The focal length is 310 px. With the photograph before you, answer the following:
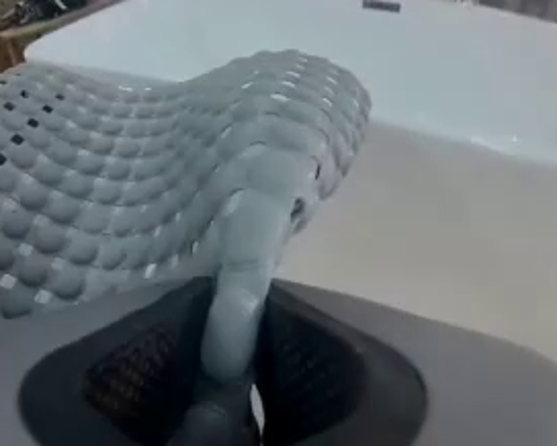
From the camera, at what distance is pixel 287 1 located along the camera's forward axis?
656 millimetres

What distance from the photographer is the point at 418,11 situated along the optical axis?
621 mm

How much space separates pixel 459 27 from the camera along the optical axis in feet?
1.842

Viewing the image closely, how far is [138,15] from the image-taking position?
0.598 metres

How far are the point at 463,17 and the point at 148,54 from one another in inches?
29.65

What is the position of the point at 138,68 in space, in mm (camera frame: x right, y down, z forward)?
(-228, -242, 423)

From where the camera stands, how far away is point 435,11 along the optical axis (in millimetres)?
628

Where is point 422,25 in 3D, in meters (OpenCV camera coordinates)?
(0.335, -0.407, 0.562)

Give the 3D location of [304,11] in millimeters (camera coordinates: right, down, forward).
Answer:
(74, -483, 607)

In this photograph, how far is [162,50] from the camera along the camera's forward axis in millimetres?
470

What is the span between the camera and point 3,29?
0.954m

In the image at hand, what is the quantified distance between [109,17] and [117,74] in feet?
1.305

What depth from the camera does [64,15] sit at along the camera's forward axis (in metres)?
1.021

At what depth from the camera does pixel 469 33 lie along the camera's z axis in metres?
0.539
